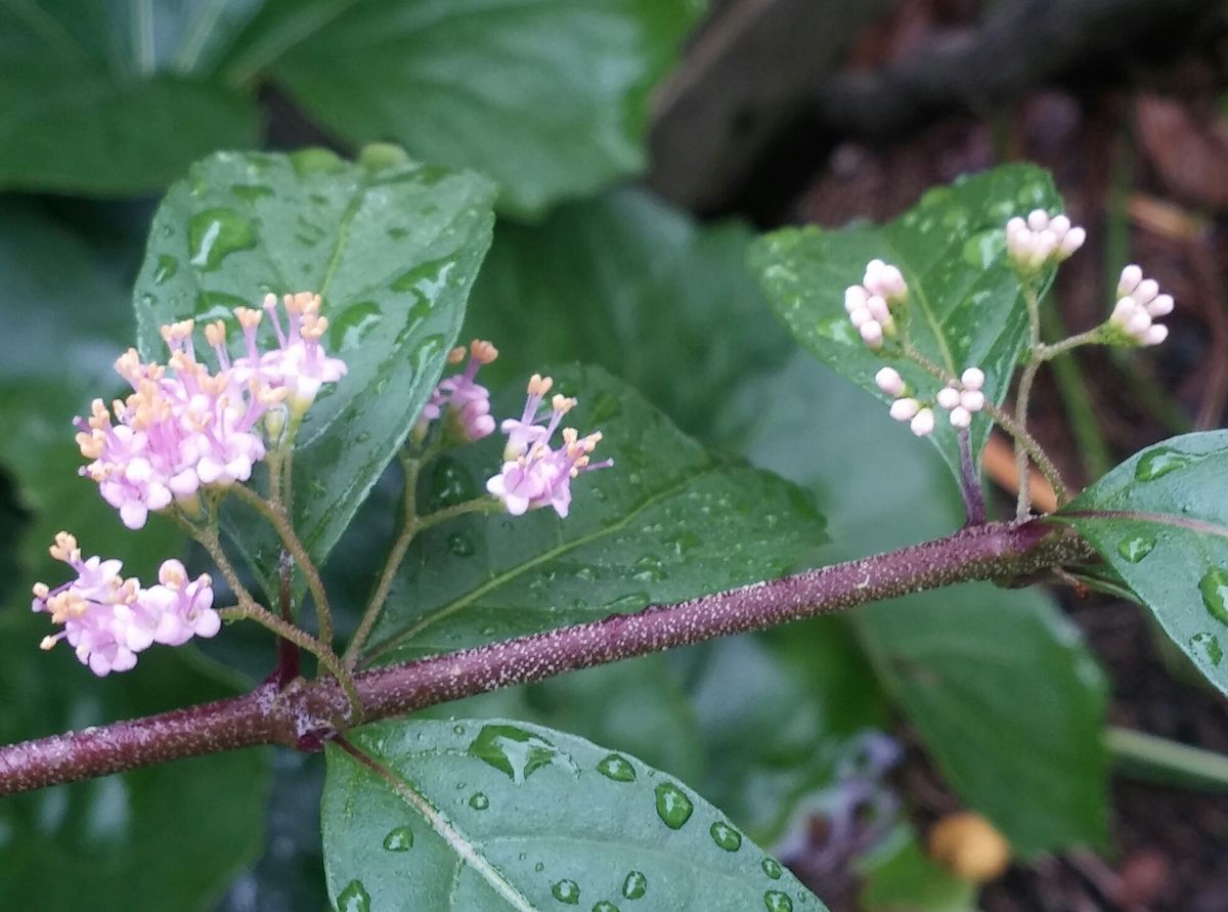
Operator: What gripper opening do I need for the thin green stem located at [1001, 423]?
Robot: 1 mm
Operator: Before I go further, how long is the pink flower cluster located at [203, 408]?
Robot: 20 mm
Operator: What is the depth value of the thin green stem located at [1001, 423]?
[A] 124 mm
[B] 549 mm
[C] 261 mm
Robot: [A]
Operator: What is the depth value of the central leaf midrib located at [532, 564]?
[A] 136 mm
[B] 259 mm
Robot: [A]
